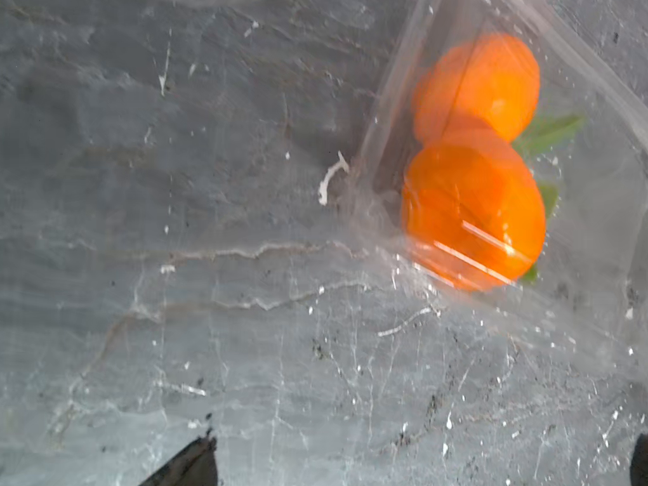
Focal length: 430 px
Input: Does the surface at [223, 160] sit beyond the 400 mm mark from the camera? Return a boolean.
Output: false
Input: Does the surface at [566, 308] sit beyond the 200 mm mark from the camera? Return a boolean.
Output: true
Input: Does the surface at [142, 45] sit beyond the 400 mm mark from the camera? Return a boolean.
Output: false
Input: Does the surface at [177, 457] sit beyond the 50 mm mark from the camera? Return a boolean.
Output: true
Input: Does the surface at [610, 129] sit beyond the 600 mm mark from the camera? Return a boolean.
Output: false
